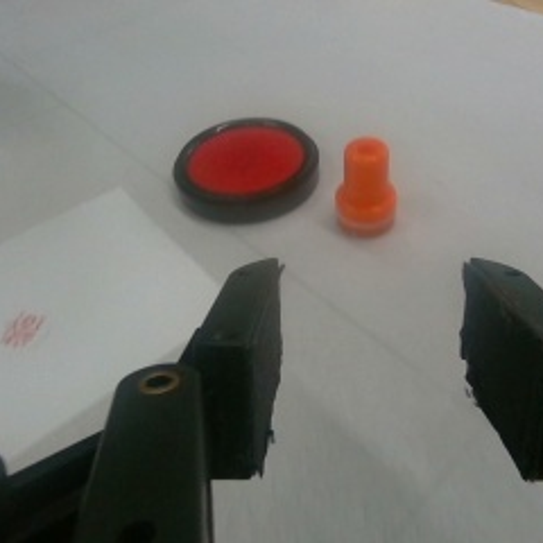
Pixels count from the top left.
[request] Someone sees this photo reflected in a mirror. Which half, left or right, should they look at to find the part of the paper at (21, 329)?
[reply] Right
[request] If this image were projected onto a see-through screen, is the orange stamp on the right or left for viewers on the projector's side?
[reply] Right
